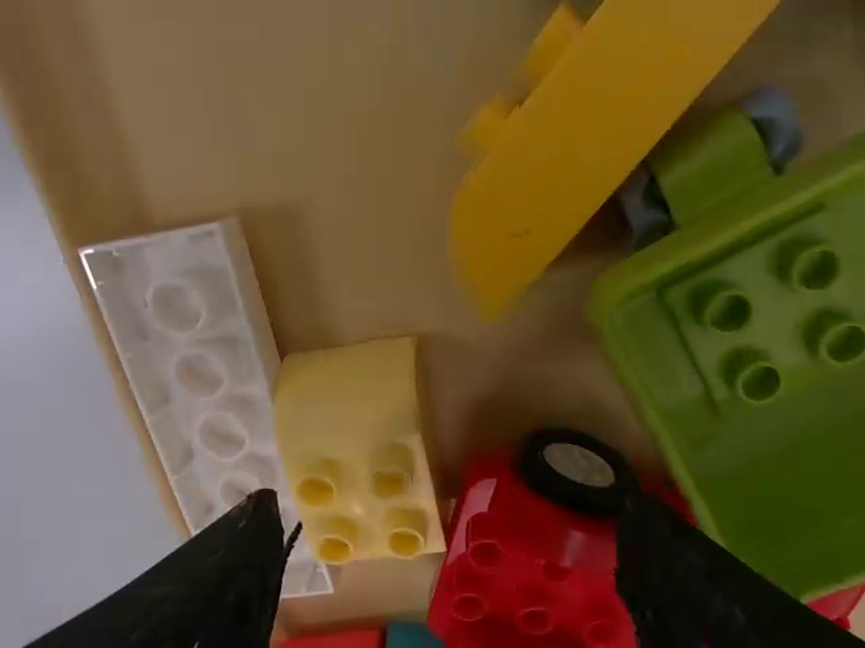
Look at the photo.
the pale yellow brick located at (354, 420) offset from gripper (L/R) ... Left by 2.0 cm
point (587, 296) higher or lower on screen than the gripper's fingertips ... Higher
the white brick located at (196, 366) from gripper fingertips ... 6.8 cm
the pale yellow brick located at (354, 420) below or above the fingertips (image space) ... Above
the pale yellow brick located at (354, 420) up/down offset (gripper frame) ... Up by 0.4 cm
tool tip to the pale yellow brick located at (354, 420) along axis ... 2.4 cm
